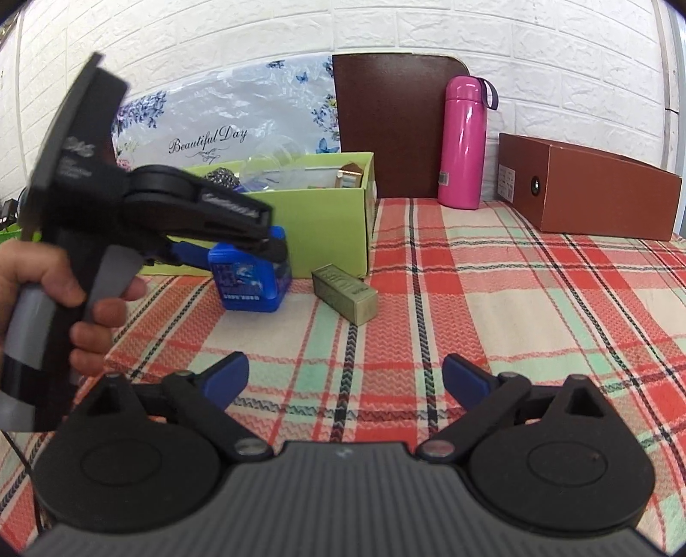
Prompt: The pink bottle at pixel [463, 142] is further than the brown box at pixel [600, 189] by how much?
Response: 3.8 inches.

Prompt: Say the depth of the blue box at pixel [253, 279].
Response: 9.5 inches.

Prompt: Estimate how far the brown box at pixel [600, 189] lies from the blue box at pixel [253, 279] in the physical scene.
Response: 16.3 inches.

Prompt: am i right that pixel [364, 39] is further from camera than the green box at pixel [326, 223]
Response: Yes.

Prompt: Depth of the small gold bar at pixel [345, 294] from the viewer?
Response: 9.3 inches.

